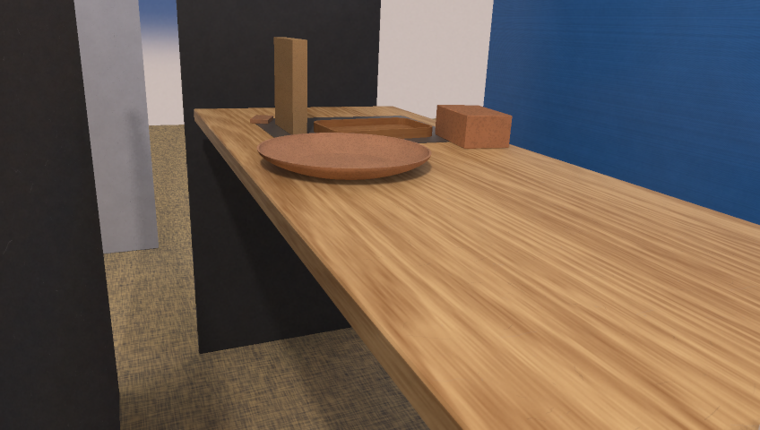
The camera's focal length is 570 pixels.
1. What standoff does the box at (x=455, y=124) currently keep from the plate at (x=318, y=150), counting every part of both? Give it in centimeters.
13 cm
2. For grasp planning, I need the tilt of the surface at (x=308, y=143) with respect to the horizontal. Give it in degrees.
29°
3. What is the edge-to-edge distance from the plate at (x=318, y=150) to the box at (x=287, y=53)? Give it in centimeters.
11 cm
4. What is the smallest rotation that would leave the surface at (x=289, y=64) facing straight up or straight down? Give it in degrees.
90°
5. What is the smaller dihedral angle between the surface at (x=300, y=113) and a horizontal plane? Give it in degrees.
90°
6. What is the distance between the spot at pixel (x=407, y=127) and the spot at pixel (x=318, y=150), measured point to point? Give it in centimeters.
30 cm
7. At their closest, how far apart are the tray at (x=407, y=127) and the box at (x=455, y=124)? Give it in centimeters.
1 cm
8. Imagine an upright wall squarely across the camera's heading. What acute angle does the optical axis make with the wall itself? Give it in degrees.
72°
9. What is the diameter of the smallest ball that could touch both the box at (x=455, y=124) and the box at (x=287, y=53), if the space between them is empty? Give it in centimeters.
25 cm
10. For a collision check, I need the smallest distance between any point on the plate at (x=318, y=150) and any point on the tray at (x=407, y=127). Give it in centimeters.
6 cm
